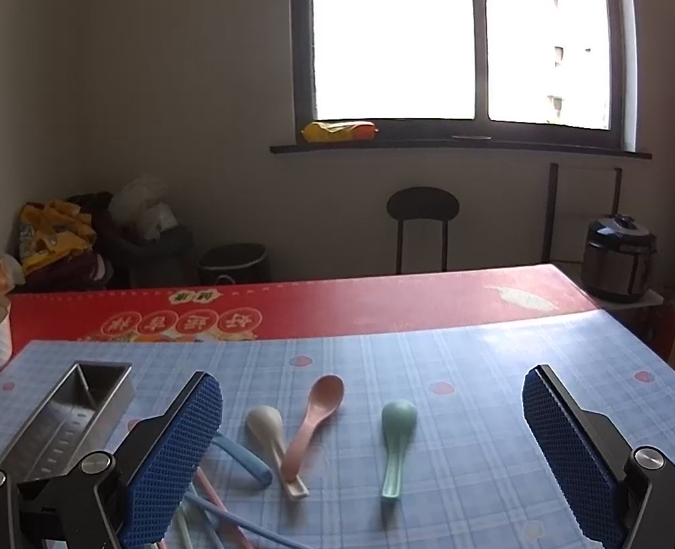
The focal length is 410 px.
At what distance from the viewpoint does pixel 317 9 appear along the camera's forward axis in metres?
1.29

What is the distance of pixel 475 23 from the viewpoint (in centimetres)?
129.9

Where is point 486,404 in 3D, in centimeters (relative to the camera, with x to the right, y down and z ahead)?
(16.0, 14.2, 41.0)

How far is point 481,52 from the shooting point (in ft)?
4.40

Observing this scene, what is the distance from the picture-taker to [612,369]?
42.5cm

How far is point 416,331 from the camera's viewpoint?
0.57 meters

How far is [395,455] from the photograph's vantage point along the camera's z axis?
0.35 m

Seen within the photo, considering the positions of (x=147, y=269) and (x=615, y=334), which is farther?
(x=147, y=269)

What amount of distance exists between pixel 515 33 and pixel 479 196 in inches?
27.94

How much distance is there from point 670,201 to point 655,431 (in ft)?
5.49

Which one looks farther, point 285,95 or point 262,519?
point 285,95

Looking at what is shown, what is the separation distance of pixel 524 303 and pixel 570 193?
1.06 metres

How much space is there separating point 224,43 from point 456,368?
128.0 centimetres

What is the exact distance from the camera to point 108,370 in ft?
1.46

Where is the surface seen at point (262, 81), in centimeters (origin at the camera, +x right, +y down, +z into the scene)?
(-26.0, -64.4, 126.5)

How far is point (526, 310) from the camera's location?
0.59 metres

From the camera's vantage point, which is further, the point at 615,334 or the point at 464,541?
the point at 615,334
